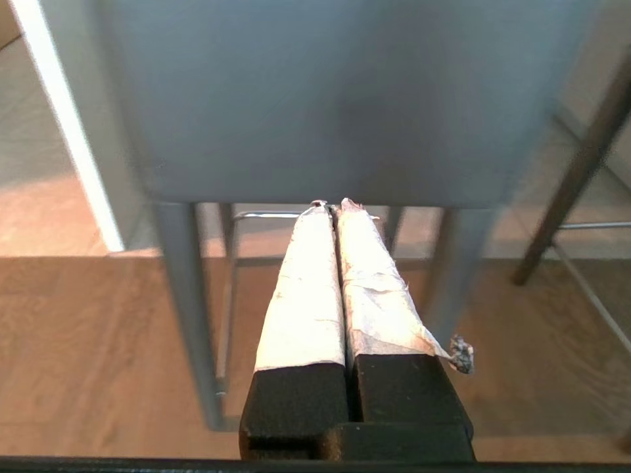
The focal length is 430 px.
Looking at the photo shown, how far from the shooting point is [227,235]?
3.290 ft

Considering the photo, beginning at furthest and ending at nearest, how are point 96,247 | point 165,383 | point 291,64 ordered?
point 96,247, point 165,383, point 291,64

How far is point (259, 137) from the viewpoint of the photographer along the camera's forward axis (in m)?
0.382

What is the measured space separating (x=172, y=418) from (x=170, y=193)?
560mm

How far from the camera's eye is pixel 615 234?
4.115 feet

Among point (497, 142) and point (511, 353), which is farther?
point (511, 353)

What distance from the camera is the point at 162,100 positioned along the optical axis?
356 mm

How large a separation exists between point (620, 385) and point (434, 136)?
84.3cm

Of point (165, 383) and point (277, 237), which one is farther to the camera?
point (277, 237)

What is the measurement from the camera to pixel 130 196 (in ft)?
3.757

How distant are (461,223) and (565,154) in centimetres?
135.2

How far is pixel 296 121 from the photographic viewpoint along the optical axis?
372 mm

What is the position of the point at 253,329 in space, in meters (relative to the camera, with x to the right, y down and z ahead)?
(-0.141, 0.211, 0.962)

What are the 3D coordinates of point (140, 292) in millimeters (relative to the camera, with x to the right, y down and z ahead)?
(-426, 137, 1020)

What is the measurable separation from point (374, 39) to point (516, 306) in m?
0.909

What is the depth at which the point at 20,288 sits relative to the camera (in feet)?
3.316

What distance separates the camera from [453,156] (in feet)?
1.312

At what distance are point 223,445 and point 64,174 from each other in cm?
107.9

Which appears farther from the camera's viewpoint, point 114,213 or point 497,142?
point 114,213

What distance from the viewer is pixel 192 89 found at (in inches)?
13.77

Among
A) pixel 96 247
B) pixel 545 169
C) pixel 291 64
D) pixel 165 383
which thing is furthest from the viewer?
pixel 545 169

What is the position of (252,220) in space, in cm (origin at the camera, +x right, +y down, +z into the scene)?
(-18.4, -4.8, 124.3)

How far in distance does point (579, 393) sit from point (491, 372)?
0.173m
